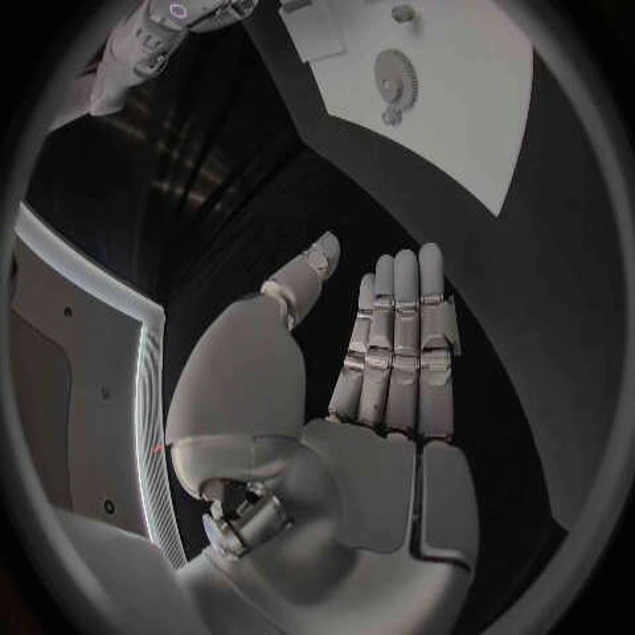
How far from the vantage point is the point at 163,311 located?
1.357 m

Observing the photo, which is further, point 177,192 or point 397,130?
point 177,192

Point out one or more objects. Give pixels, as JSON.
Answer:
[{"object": "gear", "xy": [394, 74]}]

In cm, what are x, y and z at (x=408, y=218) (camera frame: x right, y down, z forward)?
(17.2, -15.5, 30.8)

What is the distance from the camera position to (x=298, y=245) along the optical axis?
0.884 meters

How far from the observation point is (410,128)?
0.158 metres

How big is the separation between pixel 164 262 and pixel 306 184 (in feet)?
4.260

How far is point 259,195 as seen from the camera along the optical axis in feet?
3.699

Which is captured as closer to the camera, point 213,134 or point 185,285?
point 213,134

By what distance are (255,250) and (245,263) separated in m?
0.089

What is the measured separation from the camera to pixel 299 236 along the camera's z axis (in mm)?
901

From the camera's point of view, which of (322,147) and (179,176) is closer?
(322,147)

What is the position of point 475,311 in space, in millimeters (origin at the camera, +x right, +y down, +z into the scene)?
(282, -10, 256)

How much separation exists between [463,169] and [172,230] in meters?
1.708

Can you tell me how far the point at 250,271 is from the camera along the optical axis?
0.966 m

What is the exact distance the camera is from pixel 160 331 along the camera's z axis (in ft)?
4.314

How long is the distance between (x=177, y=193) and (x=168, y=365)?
1096 millimetres

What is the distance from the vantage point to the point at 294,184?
1027 mm
